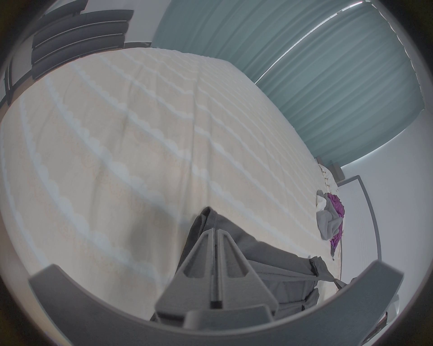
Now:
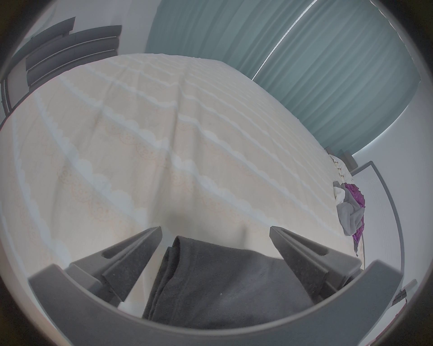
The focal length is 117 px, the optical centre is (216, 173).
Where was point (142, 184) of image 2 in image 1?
[171, 186]
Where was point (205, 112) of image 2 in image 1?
[214, 124]
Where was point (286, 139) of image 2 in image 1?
[278, 149]
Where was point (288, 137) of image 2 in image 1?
[281, 148]
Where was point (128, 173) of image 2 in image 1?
[160, 177]
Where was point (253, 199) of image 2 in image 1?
[246, 201]
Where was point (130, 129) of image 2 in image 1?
[156, 138]
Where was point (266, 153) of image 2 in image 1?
[260, 163]
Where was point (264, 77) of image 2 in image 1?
[268, 82]
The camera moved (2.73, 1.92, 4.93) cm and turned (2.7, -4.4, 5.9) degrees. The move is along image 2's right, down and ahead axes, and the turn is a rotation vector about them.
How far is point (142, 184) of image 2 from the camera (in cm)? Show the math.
Same point in image 1: (171, 186)
Lens distortion: too large to triangulate
Depth ~ 10.5 cm
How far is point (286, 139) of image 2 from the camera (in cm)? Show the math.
Same point in image 1: (278, 149)
Lens distortion: too large to triangulate
Depth ~ 36.6 cm
